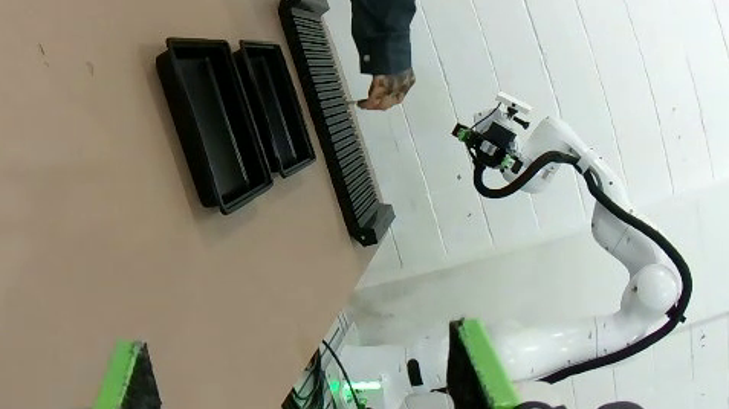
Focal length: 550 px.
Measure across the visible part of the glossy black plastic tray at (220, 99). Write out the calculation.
True span ~ 18.9 cm
Edge pixels: (187, 39), (241, 206)
Apparent span = sqrt((241 - 187)**2 + (206 - 39)**2) = 176 px
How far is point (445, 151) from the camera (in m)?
2.097
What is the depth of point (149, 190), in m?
0.491
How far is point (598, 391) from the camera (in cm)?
200.6
